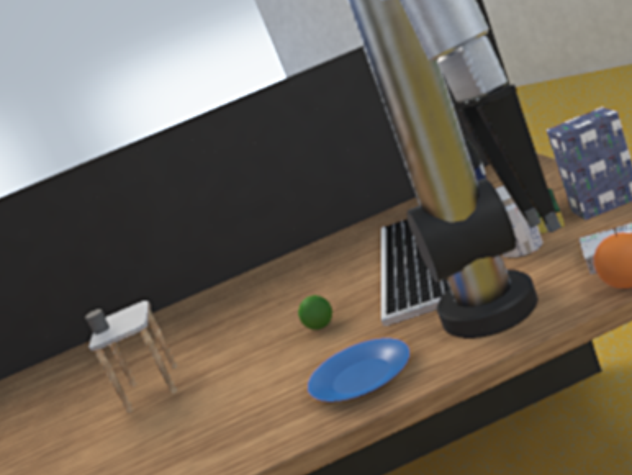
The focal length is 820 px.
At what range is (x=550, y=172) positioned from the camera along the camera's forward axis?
160.4cm

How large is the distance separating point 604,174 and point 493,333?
39.0cm

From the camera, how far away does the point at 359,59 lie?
170.5 centimetres

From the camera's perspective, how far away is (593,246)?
1.16 metres

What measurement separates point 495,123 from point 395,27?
0.36 m

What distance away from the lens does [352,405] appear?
107.1 centimetres

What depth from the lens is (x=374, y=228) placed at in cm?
171.3

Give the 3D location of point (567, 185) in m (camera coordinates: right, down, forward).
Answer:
(0.419, -0.086, 1.345)

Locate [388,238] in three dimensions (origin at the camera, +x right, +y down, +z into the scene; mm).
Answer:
(141, 2, 1567)

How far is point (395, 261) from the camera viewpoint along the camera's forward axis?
145.0cm

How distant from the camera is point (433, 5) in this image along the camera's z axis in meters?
0.64

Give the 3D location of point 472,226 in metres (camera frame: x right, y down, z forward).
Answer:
(0.206, -0.014, 1.065)

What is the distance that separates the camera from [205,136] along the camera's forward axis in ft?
5.55

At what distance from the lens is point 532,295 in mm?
1109

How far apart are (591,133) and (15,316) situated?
119.4 centimetres
